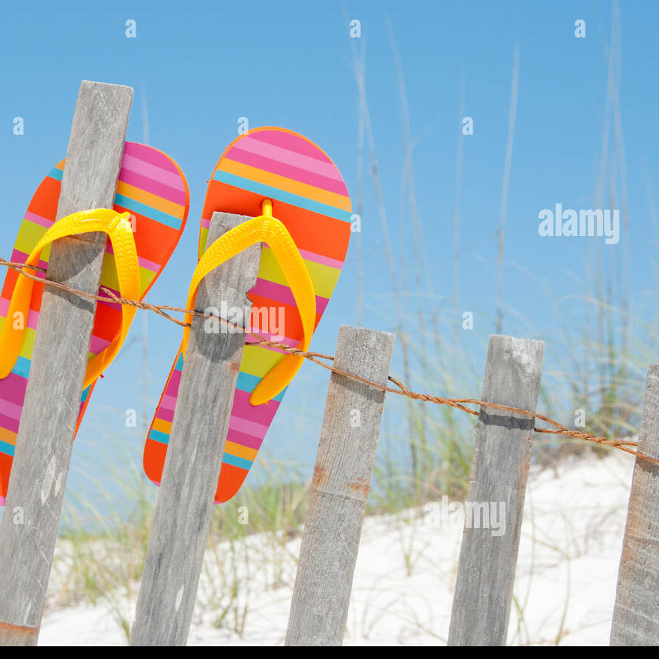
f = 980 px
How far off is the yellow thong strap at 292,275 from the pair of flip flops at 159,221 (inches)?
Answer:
3.9
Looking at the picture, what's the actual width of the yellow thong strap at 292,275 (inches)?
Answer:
3.2
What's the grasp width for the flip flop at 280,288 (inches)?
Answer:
3.6
